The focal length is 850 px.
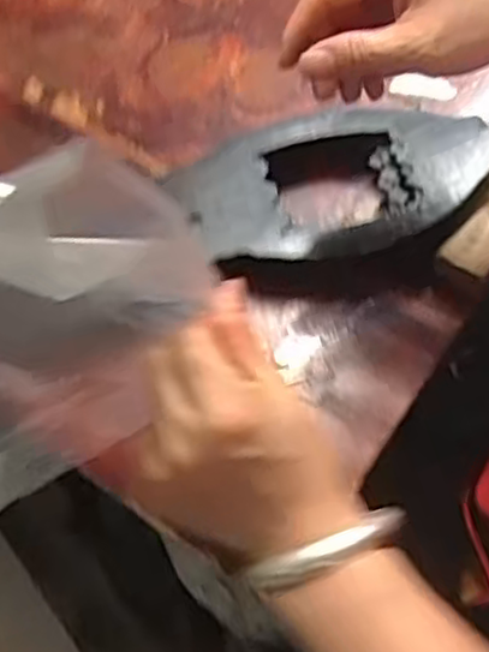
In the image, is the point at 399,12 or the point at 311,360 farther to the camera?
the point at 311,360

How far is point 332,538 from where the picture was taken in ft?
1.172

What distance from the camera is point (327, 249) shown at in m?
0.499

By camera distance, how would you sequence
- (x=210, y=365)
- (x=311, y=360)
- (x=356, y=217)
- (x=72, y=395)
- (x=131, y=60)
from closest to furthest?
(x=210, y=365), (x=72, y=395), (x=311, y=360), (x=356, y=217), (x=131, y=60)

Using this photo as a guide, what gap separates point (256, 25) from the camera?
615mm

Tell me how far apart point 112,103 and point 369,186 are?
19.1cm

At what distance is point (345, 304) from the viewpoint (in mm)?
511

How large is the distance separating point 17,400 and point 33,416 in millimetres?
12

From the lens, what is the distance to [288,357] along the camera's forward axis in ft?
1.646

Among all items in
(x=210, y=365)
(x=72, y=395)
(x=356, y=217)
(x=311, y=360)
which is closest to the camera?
(x=210, y=365)

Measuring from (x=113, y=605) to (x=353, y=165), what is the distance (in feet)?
2.584

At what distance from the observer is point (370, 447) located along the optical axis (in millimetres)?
474

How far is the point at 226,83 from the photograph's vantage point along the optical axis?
59.7 cm

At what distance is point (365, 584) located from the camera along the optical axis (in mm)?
353

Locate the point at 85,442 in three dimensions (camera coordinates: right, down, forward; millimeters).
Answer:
(-83, 61, 465)

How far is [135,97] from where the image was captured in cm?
59.5

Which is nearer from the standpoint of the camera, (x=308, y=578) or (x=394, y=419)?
(x=308, y=578)

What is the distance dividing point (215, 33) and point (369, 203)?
185 mm

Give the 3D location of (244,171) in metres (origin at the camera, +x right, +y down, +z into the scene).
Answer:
(0.000, -0.097, 0.527)

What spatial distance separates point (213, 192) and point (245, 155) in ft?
0.113

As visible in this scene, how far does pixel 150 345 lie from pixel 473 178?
214 mm

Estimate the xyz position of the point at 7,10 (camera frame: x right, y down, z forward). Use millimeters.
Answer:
(-179, -239, 640)

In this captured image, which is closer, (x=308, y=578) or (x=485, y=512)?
(x=308, y=578)
